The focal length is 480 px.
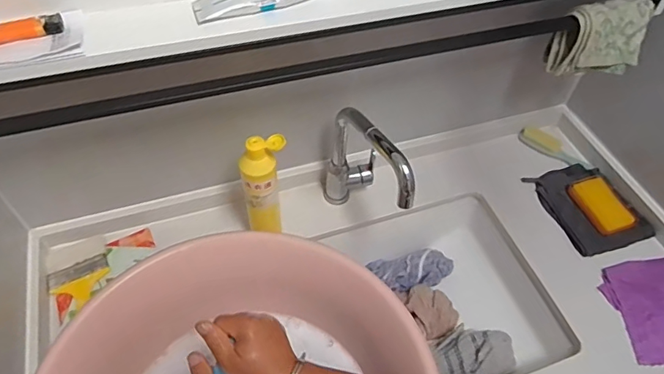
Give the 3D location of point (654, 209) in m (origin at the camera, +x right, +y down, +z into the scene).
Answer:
(0.579, 0.041, 0.863)

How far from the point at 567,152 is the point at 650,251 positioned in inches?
9.49

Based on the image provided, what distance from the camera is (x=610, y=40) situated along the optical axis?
2.385ft

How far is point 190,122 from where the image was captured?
2.927 feet

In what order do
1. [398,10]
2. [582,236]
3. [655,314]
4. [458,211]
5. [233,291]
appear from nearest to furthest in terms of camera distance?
[398,10], [233,291], [655,314], [582,236], [458,211]

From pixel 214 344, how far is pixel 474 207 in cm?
59.5

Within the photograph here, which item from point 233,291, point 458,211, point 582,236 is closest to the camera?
point 233,291

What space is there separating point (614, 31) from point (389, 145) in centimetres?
38.2

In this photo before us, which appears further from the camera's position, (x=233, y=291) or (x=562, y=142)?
(x=562, y=142)

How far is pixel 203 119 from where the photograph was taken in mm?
893

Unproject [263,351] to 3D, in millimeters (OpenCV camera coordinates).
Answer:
(-72, 175, 506)

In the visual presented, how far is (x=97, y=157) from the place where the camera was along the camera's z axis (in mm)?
858

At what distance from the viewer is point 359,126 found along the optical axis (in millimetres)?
703

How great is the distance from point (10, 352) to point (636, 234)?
96.7cm

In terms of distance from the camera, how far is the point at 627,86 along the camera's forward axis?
882 millimetres

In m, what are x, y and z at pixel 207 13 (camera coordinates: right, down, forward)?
(-0.139, -0.192, 0.537)

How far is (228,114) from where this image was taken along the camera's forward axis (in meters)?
0.89

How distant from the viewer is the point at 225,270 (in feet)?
2.10

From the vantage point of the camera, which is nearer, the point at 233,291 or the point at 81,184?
the point at 233,291

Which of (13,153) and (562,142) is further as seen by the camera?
(562,142)

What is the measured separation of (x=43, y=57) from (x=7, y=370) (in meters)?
0.41

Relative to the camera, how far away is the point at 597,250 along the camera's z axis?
81.3cm

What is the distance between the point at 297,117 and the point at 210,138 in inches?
6.84
